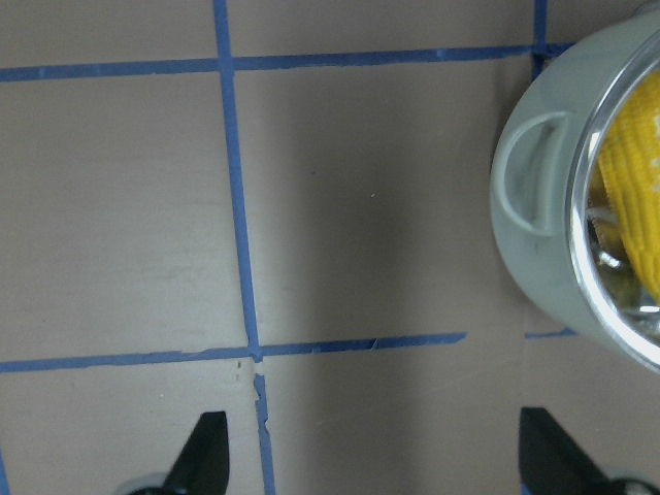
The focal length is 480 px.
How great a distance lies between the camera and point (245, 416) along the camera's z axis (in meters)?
0.452

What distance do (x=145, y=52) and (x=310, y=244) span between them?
20.8cm

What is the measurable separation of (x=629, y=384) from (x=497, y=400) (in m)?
0.126

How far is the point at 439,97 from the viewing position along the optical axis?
1.305 ft

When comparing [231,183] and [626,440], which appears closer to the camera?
[231,183]

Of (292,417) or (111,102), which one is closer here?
(111,102)

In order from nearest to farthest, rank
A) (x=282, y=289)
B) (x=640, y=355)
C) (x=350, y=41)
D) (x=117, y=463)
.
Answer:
1. (x=640, y=355)
2. (x=350, y=41)
3. (x=282, y=289)
4. (x=117, y=463)

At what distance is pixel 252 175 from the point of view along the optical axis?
40.8 centimetres

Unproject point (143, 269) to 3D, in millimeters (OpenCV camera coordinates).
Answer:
(-169, 20, 423)

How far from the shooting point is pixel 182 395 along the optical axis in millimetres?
446

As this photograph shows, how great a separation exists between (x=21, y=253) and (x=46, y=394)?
0.135 meters

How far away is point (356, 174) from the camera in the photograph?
409 mm

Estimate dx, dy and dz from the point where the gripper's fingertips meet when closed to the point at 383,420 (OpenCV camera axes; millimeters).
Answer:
(35, 107, 295)

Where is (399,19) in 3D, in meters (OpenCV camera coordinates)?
(0.053, -0.184, 0.385)

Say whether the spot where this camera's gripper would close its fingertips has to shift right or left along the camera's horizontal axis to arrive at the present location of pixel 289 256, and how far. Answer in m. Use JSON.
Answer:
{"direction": "left", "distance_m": 0.052}

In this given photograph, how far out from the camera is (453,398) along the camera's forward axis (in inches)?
17.77

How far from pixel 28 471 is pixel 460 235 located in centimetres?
47.0

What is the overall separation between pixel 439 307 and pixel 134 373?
288 millimetres

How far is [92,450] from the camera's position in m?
0.457

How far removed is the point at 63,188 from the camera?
1.338 feet

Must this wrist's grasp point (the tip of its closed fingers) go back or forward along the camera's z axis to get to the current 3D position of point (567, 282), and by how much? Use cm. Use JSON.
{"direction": "forward", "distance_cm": 14.7}

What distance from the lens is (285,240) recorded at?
42.0 centimetres

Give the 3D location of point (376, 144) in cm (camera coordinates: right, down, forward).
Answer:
(3.6, -8.6, 40.5)

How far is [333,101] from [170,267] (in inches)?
7.96

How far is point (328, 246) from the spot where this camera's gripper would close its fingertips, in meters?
0.268

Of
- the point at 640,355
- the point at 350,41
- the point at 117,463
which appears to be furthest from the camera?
the point at 117,463

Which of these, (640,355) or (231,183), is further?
(231,183)
